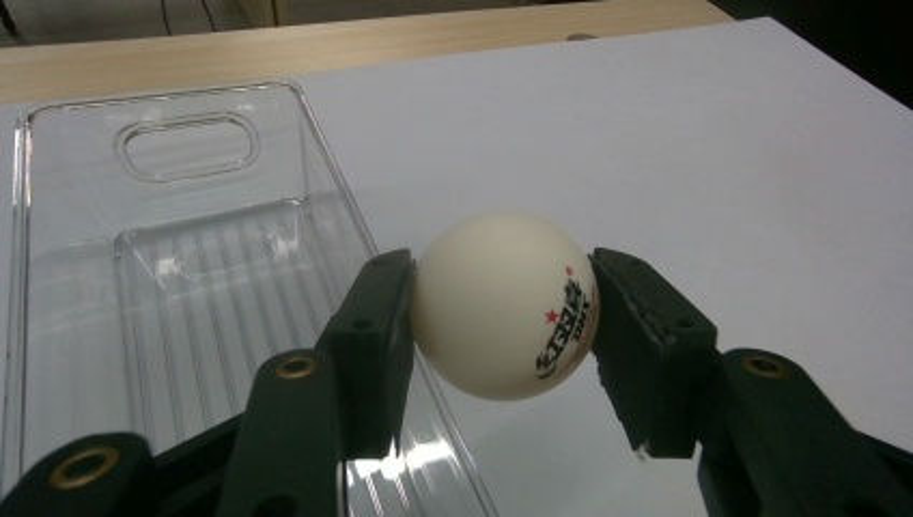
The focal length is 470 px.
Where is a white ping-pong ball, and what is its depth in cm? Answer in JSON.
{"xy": [504, 296], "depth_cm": 7.1}
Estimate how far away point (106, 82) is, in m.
0.325
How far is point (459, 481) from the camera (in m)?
0.190
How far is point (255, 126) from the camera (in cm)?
21.6
